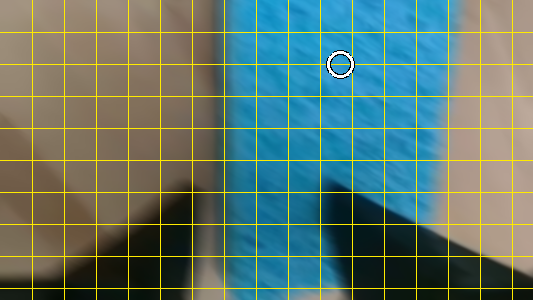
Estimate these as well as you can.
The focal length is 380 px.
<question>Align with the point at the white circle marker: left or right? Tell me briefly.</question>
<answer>Going by the photo, right.</answer>
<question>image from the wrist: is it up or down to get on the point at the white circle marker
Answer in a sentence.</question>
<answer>Head up to aim at the point at the white circle marker.</answer>
